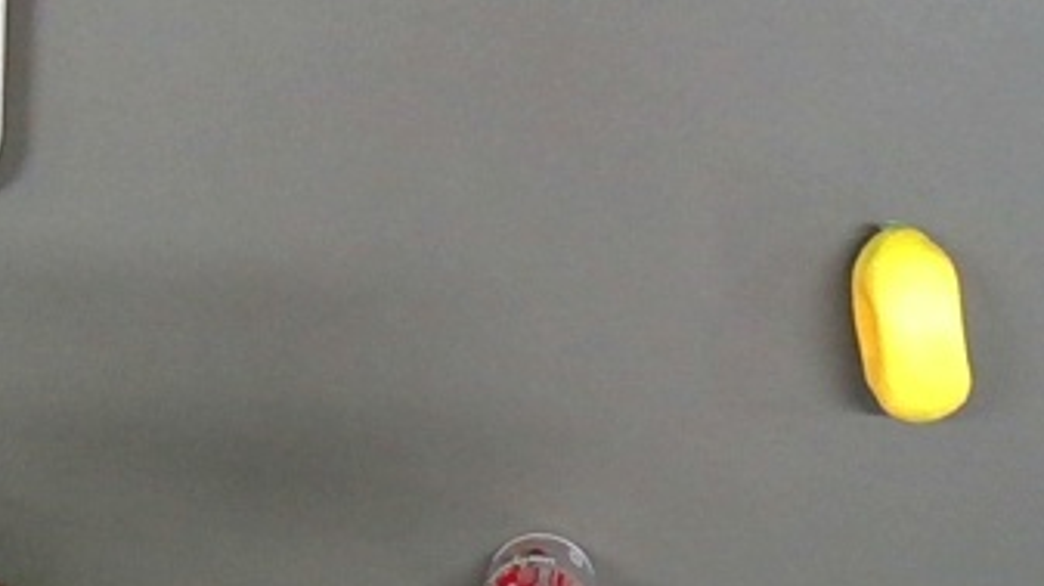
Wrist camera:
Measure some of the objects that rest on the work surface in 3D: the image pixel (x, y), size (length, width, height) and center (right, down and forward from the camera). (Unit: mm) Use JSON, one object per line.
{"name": "yellow mango", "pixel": [906, 289], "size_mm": [79, 43, 50], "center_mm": [166, 9, 523]}

